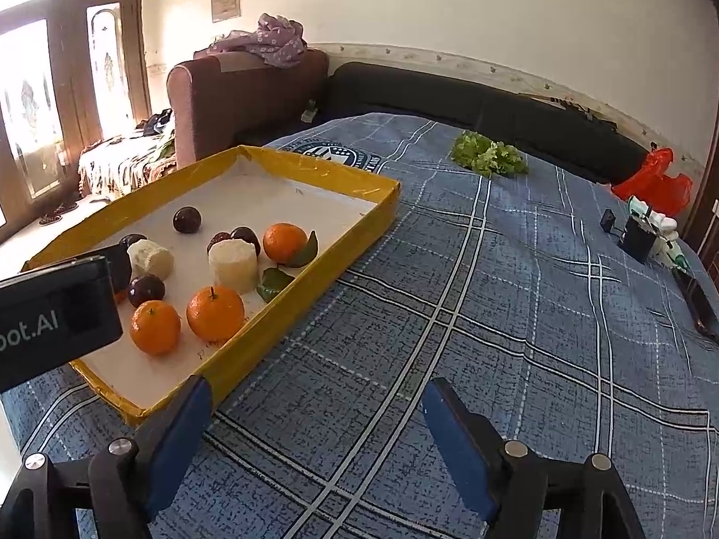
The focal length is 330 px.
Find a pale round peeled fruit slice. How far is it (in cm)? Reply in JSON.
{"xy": [230, 259], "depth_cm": 22.7}
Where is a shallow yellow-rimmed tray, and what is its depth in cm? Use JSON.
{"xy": [254, 187], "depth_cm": 37.9}
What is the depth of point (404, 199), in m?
0.381
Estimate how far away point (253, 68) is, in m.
1.226
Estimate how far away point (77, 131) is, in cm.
212.2
